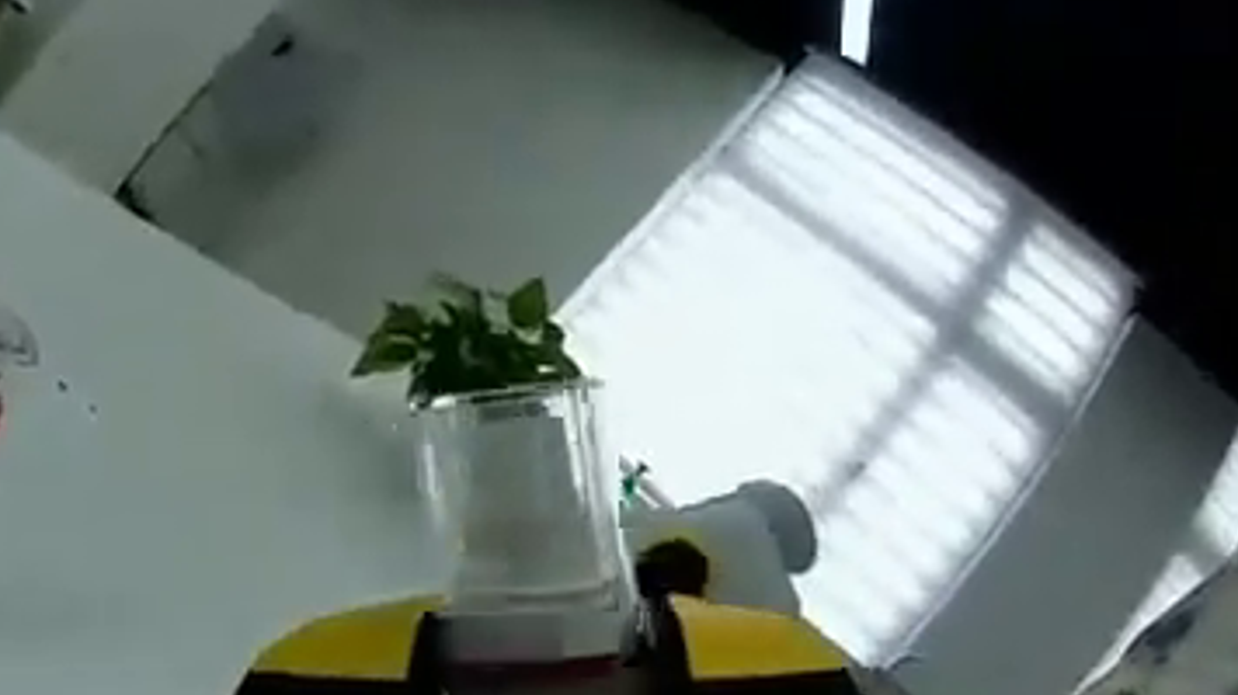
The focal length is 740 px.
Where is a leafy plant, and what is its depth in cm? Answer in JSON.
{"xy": [464, 342], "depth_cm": 105.4}
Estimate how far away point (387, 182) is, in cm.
304.8
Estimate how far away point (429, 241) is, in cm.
291.1
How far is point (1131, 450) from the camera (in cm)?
200.8
